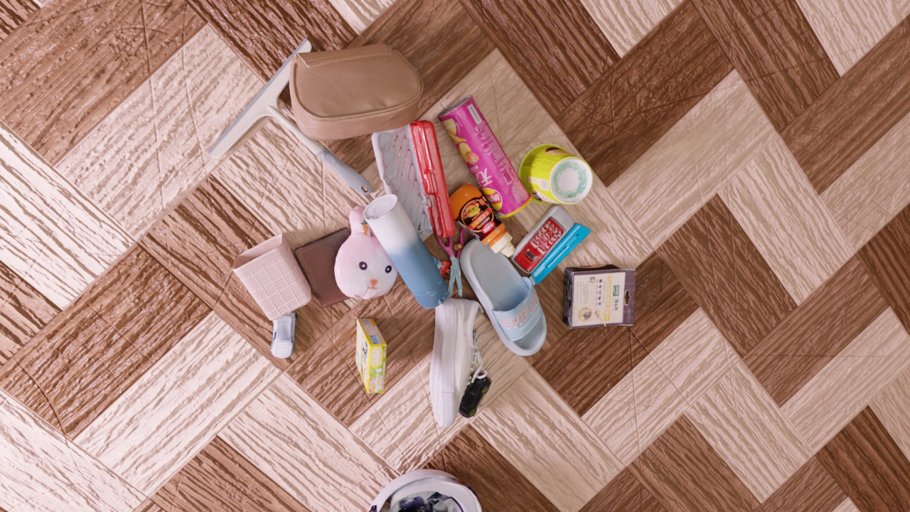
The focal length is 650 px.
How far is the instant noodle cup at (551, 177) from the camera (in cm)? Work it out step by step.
Endpoints: (518, 174), (592, 174)
Real span ≈ 13.0 cm
Apparent span = 592 − 518 = 74 px
Depth = focal length × real span ÷ apparent span = 650 × 13.0 ÷ 74 = 114.2 cm
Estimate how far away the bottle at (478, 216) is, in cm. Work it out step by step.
Endpoints: (454, 192), (513, 251)
Real span ≈ 14.8 cm
Apparent span = √((513 − 454)² + (251 − 192)²) = 83 px
Depth = focal length × real span ÷ apparent span = 650 × 14.8 ÷ 83 = 115.9 cm
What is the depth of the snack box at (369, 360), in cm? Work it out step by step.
Endpoints: (371, 318), (371, 394)
Real span ≈ 13.1 cm
Apparent span = 394 − 318 = 76 px
Depth = focal length × real span ÷ apparent span = 650 × 13.1 ÷ 76 = 112.0 cm
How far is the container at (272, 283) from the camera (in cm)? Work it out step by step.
Endpoints: (254, 246), (289, 312)
Real span ≈ 12.6 cm
Apparent span = √((289 − 254)² + (312 − 246)²) = 75 px
Depth = focal length × real span ÷ apparent span = 650 × 12.6 ÷ 75 = 109.2 cm
